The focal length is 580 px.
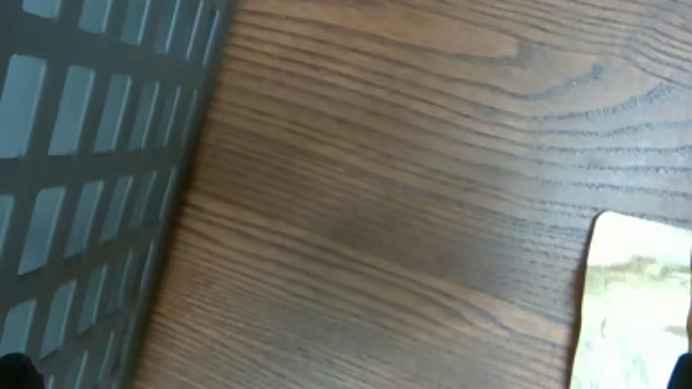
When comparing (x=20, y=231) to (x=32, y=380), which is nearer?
(x=32, y=380)

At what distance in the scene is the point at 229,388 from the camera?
1.030ft

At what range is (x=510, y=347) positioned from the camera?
28.6cm

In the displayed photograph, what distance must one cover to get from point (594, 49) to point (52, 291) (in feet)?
0.809

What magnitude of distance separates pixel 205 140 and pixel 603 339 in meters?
0.217

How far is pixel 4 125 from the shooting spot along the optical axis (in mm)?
133

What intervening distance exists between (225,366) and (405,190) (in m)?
0.136

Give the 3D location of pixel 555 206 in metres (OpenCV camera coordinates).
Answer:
(0.100, 0.005, 0.277)

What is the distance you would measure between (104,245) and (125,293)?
0.051m

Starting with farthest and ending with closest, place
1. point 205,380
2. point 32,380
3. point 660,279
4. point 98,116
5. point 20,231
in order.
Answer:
point 205,380 > point 660,279 > point 98,116 > point 20,231 > point 32,380

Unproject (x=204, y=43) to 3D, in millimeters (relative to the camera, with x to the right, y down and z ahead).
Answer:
(-63, -67, 257)

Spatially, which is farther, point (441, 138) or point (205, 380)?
point (205, 380)

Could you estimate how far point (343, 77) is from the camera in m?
0.290

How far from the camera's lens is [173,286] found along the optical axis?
31.5 centimetres

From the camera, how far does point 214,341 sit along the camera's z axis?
313 mm

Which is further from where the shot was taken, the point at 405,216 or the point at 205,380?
the point at 205,380

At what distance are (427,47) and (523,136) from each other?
0.208ft

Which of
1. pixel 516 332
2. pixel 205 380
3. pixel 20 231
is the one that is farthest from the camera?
pixel 205 380

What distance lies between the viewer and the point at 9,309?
0.161 m

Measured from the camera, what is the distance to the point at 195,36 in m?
0.243

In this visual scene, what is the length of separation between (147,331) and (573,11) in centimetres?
27.4

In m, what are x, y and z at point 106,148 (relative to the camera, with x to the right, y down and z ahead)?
(-0.079, -0.015, 0.190)

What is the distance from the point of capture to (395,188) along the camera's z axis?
0.950 feet
